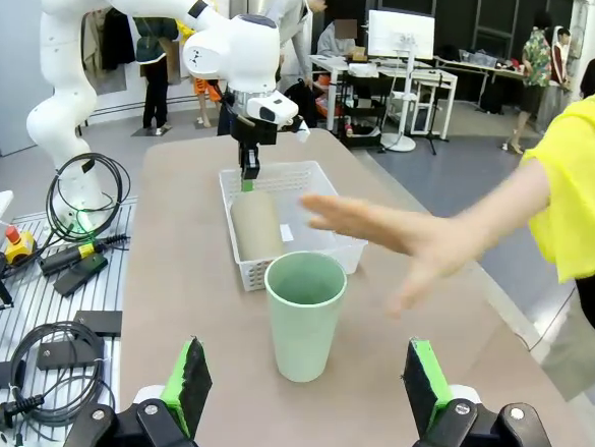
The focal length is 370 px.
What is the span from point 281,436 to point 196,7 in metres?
0.676

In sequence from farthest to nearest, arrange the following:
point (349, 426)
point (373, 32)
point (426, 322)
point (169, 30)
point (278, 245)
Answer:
point (169, 30), point (373, 32), point (278, 245), point (426, 322), point (349, 426)

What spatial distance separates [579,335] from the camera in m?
0.672

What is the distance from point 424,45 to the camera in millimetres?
2798

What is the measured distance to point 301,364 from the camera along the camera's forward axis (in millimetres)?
425

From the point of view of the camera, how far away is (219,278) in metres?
0.609

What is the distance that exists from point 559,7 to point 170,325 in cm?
653.4

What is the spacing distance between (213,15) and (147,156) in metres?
0.558

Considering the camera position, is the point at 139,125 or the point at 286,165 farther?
the point at 139,125

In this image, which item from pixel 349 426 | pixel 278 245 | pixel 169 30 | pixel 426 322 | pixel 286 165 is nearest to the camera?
pixel 349 426

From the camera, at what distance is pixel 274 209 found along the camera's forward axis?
63.1 centimetres

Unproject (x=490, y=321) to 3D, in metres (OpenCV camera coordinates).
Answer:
(0.316, 0.157, 0.533)

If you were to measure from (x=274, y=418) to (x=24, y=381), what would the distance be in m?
0.530

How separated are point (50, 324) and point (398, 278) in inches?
27.54

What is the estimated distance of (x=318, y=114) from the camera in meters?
3.522

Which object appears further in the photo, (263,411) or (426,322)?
(426,322)

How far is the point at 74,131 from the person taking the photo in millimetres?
797

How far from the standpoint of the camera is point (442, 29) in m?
4.119

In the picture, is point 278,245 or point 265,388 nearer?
point 265,388

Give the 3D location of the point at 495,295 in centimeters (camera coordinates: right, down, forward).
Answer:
(105.6, 37.6, 174.9)

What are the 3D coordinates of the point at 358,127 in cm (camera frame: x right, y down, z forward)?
(53.0, -84.0, 314.0)

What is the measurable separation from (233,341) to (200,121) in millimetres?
3603

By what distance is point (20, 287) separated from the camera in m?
0.741
